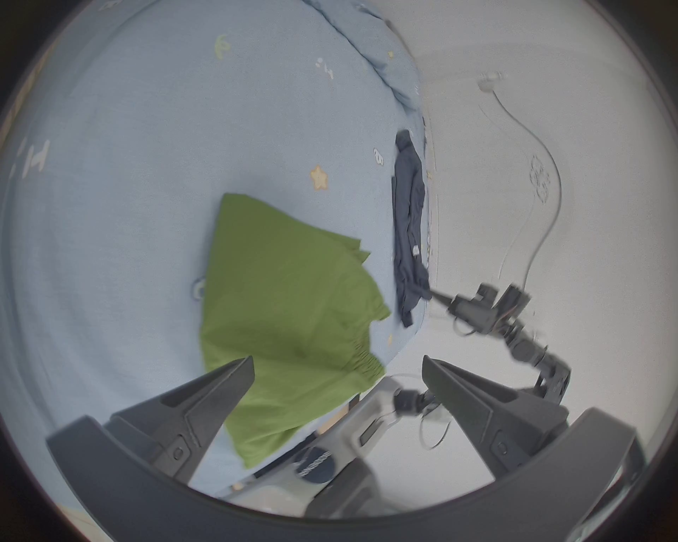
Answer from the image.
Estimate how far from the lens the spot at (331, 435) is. 298 mm
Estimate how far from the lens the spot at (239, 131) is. 151 mm
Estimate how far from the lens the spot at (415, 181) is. 574 mm
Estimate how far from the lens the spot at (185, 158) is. 117 mm
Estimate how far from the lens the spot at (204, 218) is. 140 mm
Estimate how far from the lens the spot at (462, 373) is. 65 mm
